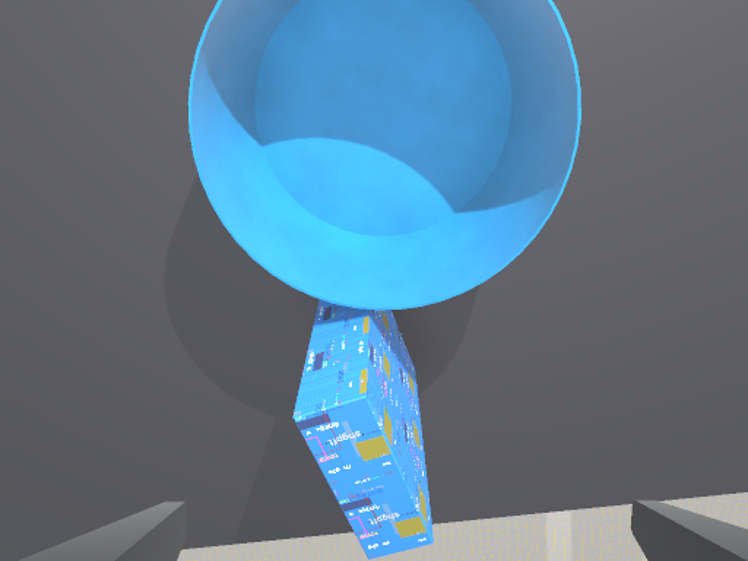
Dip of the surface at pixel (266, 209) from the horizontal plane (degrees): 79°
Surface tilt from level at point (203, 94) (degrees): 86°
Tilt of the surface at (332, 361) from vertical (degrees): 0°
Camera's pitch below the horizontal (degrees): 66°
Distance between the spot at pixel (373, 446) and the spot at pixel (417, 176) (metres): 0.19 m
